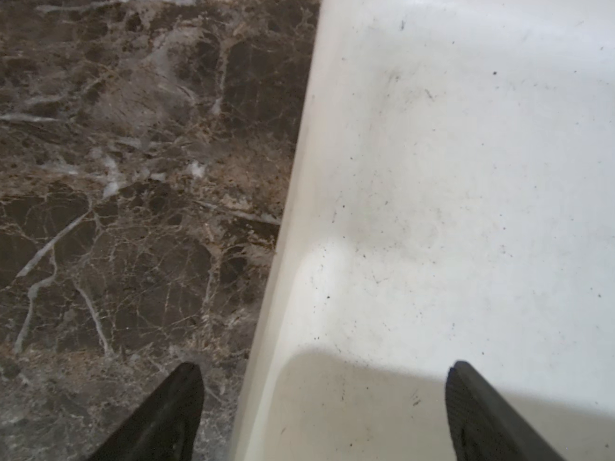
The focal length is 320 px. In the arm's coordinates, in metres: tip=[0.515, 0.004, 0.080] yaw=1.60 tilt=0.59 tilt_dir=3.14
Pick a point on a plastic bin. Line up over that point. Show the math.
Plastic bin: at (510, 166)
Spot straight below the gripper: (317, 328)
Error right in the image ≈ 0.102 m
Error up in the image ≈ 0.078 m
Image right, in the arm's axes = (cos(yaw), sin(yaw)) = (cos(1.60), sin(1.60)) = (-0.029, 1.000)
Image up, in the arm's axes = (-sin(yaw), cos(yaw)) = (-1.000, -0.029)
Move = error right × image right + error up × image up = 0.102 × (-0.029, 1.000) + 0.078 × (-1.000, -0.029) = (-0.081, 0.100) m
Goal = tip + move = (0.515, 0.004) + (-0.081, 0.100) = (0.434, 0.104) m
Distance to move = √((-0.081)² + 0.100²) = 0.129 m
Lined up already (within 0.02 m)? 0.129 ≥ 0.02, so no
